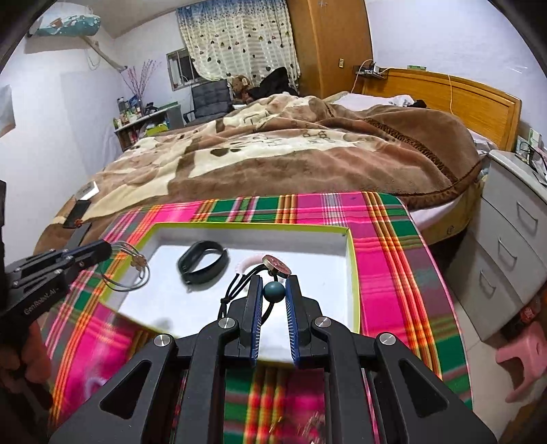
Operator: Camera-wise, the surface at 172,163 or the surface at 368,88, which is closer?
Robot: Pretty sure it's the surface at 172,163.
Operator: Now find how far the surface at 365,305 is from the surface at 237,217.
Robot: Just about 0.226 metres.
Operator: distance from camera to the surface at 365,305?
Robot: Close to 0.188 metres.
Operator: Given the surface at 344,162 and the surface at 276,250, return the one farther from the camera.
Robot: The surface at 344,162 is the more distant one.
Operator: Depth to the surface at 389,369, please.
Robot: Roughly 0.048 metres.
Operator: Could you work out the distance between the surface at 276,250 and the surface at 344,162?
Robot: Around 0.434 metres.
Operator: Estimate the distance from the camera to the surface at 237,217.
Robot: It's roughly 0.329 metres from the lens.
